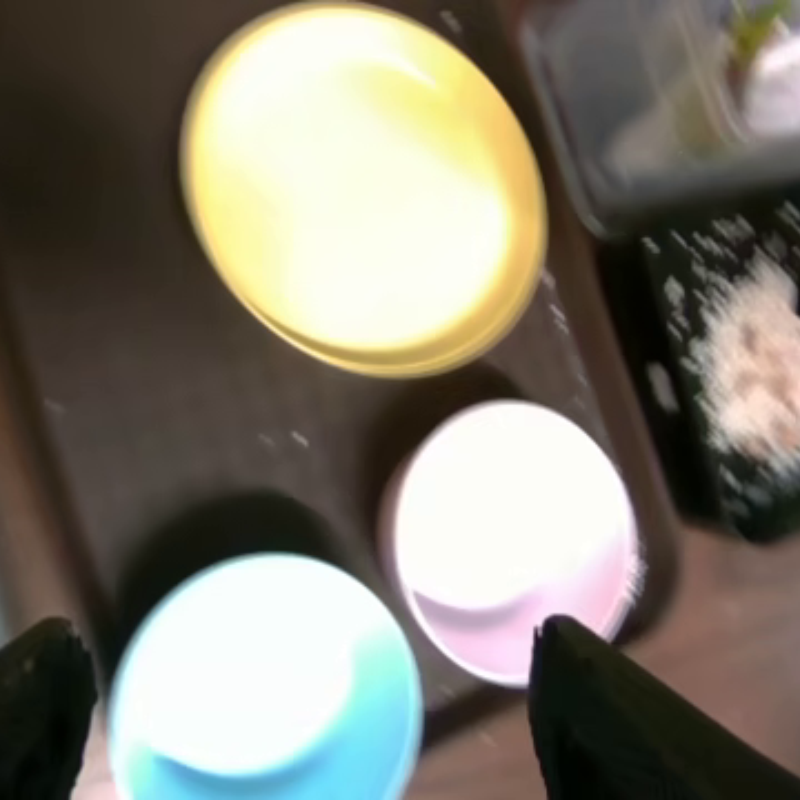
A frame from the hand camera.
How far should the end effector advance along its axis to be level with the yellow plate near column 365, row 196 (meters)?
0.300

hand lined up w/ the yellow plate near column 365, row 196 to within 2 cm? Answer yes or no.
No

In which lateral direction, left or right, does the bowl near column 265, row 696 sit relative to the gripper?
left

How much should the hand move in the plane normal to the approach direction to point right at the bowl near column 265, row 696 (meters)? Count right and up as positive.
(-0.014, -0.181)

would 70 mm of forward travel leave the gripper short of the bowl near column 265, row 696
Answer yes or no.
Yes

